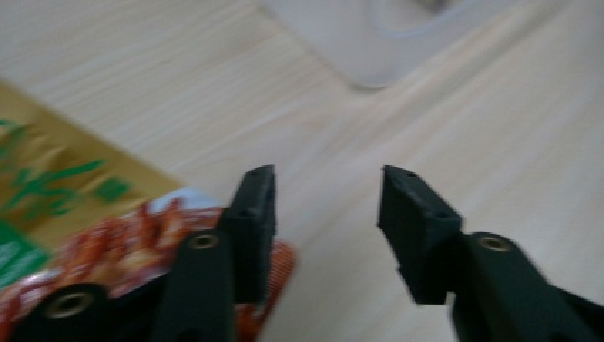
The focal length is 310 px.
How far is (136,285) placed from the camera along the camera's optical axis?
13.2 centimetres

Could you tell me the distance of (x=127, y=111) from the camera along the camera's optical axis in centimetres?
18.9

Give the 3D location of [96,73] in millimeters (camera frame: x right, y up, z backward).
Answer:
(-136, 65, -203)

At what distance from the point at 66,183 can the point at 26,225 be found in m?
0.026

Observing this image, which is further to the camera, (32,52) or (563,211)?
(32,52)

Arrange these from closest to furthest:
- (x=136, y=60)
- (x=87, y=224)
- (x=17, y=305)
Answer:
(x=17, y=305), (x=87, y=224), (x=136, y=60)

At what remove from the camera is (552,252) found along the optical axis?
15.5 cm

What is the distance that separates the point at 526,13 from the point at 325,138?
20.4cm

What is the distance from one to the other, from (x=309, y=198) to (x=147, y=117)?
0.111 metres

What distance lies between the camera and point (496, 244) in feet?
0.222

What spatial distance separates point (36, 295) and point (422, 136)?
8.16 inches

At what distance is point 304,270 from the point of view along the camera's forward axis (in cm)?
14.9

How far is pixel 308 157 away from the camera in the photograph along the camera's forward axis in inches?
6.99

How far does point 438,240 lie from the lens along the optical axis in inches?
2.84

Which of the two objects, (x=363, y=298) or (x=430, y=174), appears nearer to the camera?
(x=363, y=298)

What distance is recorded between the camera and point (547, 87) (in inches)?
8.15

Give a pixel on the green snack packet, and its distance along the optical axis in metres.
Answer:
[86,214], 0.152 metres

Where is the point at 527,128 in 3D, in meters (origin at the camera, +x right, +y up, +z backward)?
(0.140, 0.026, -0.191)
